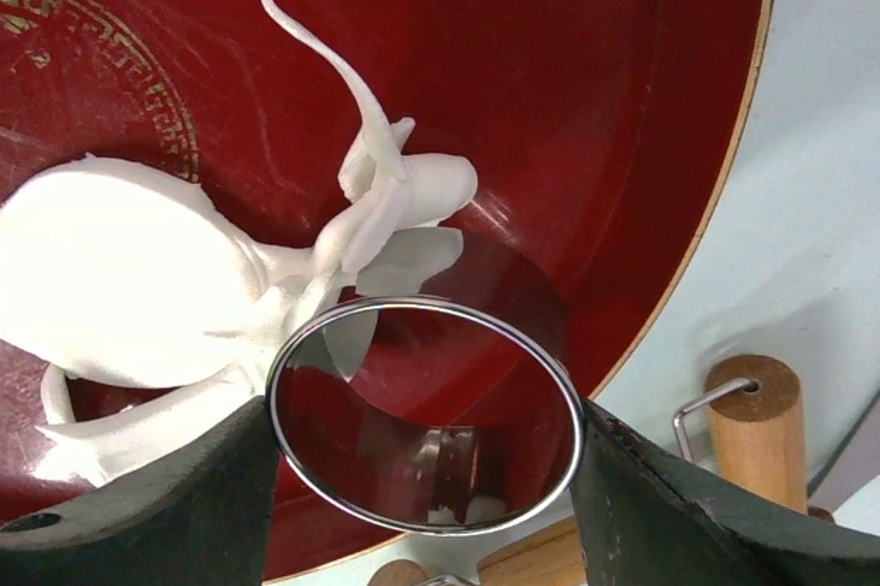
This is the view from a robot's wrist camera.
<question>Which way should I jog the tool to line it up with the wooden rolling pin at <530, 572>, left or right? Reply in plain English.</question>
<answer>To line up with the wooden rolling pin at <530, 572>, the gripper must shift right.</answer>
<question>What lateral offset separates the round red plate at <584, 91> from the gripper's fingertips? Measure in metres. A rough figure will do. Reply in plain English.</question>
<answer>The side-to-side move that centers the gripper on the round red plate at <584, 91> is 0.04 m to the right.</answer>
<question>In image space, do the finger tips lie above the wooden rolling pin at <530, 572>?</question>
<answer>Yes.</answer>
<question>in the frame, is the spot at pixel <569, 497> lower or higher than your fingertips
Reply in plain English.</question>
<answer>The spot at pixel <569, 497> is lower in the frame.</answer>
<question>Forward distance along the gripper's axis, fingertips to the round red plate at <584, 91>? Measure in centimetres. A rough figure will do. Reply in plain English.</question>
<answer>The forward distance from the fingertips along the gripper's axis to the round red plate at <584, 91> is 5 cm.</answer>
